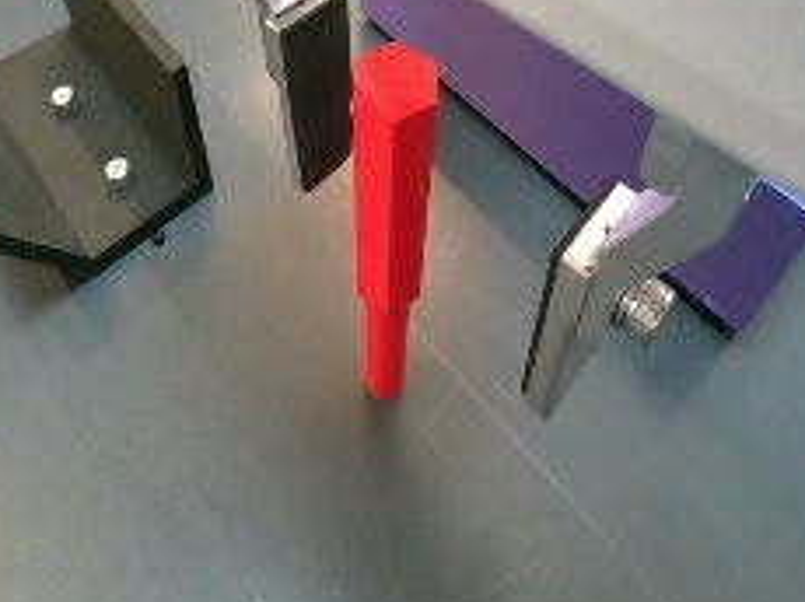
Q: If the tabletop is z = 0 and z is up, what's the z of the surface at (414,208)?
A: It's 7.7 cm up.
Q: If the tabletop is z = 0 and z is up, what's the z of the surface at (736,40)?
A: Its height is 14.8 cm.
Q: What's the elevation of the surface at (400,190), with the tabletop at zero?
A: Its height is 8.4 cm.
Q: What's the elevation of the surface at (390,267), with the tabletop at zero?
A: Its height is 6.3 cm.
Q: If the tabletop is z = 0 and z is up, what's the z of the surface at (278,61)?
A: Its height is 8.6 cm.
